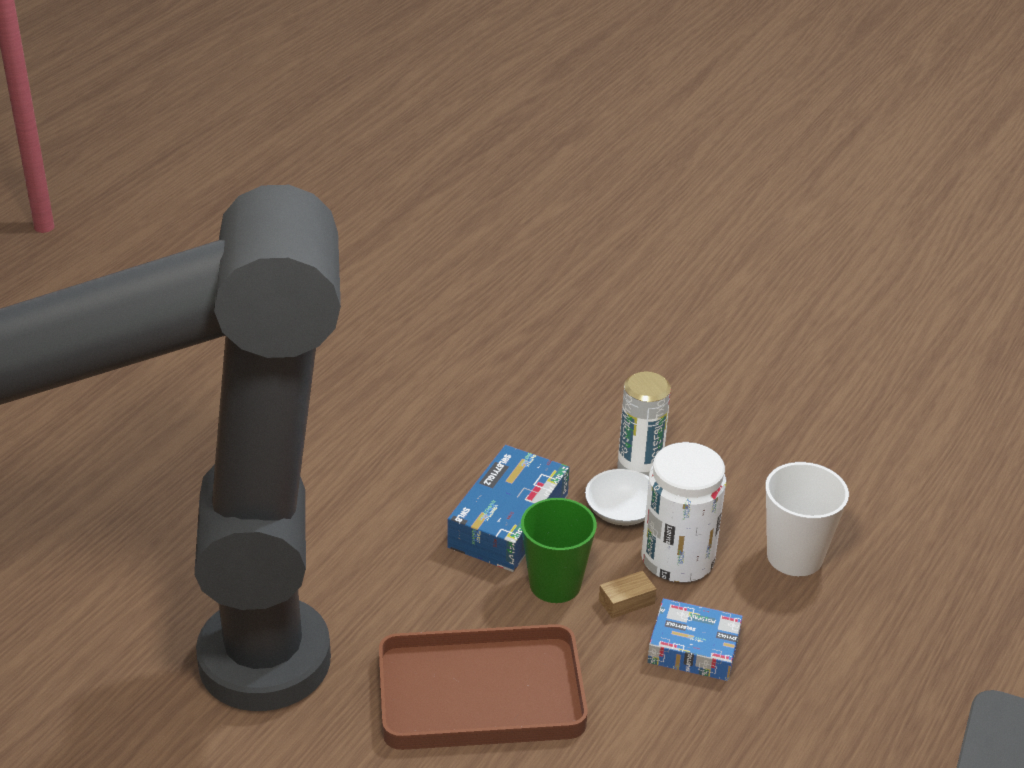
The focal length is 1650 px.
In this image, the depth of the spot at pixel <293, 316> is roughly 4.5 ft.
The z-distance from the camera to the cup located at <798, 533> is 5.8 ft.
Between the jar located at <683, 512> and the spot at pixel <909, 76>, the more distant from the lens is the spot at pixel <909, 76>.
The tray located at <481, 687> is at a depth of 5.5 ft.
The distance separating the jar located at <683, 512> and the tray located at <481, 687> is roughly 0.9 ft.
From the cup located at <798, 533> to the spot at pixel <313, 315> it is 2.2 ft.
